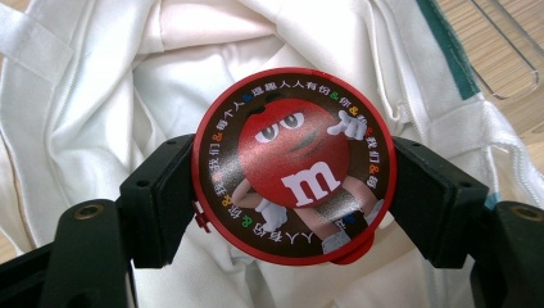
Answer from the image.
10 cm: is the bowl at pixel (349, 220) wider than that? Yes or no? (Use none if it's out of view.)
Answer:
none
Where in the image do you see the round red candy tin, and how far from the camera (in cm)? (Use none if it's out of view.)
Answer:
(294, 166), 8.9 cm
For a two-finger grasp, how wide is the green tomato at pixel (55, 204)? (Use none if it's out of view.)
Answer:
none
